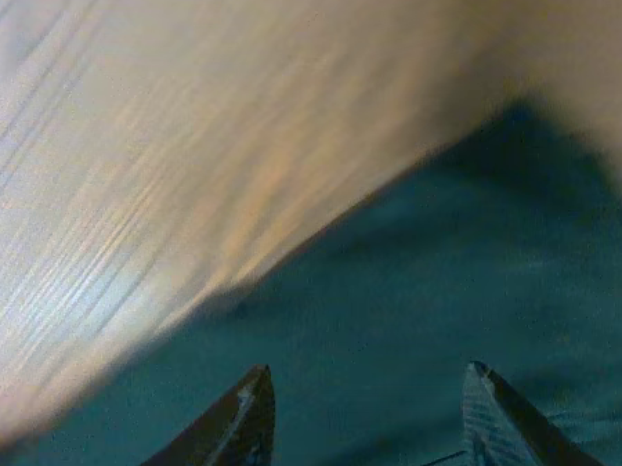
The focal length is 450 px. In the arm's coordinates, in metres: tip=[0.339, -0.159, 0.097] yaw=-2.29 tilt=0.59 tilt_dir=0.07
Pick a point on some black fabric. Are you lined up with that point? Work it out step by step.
Black fabric: at (491, 266)
Where the gripper would land: (475, 310)
Error right in the image ≈ 0.007 m
Error up in the image ≈ 0.019 m
Image right, in the arm's axes = (cos(yaw), sin(yaw)) = (cos(-2.29), sin(-2.29)) = (-0.659, -0.752)
Image up, in the arm's axes = (-sin(yaw), cos(yaw)) = (0.752, -0.659)
Move = error right × image right + error up × image up = 0.007 × (-0.659, -0.752) + 0.019 × (0.752, -0.659) = (0.010, -0.018) m
New position = tip + move = (0.339, -0.159) + (0.010, -0.018) = (0.349, -0.177) m
Distance to move = √(0.010² + (-0.018)²) = 0.021 m
Lined up (within 0.02 m)? 0.021 ≥ 0.02, so no
